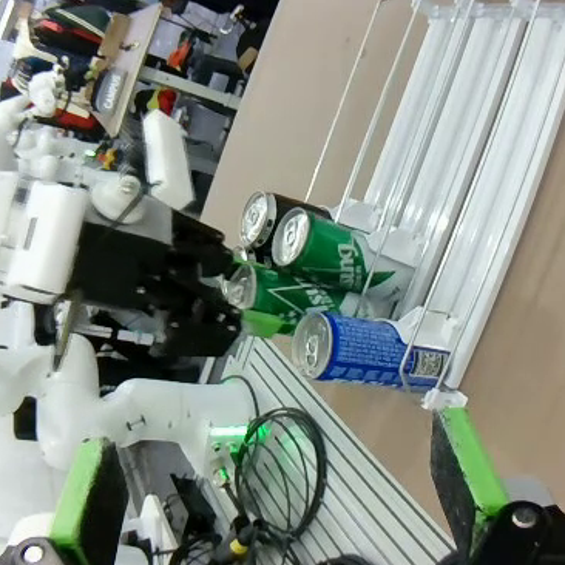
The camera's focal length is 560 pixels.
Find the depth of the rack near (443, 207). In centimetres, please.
About 52.3 centimetres.
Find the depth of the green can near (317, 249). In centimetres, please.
About 46.6 centimetres.
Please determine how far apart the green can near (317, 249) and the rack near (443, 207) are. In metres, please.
It's about 0.141 metres.
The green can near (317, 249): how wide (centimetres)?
Approximately 5.1 centimetres.
